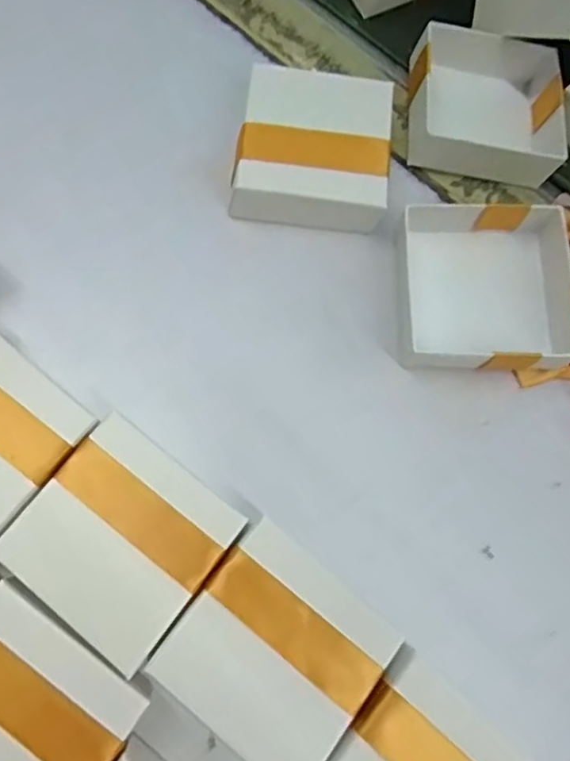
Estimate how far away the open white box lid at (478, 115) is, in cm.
32.1
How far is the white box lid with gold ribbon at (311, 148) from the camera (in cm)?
30.3
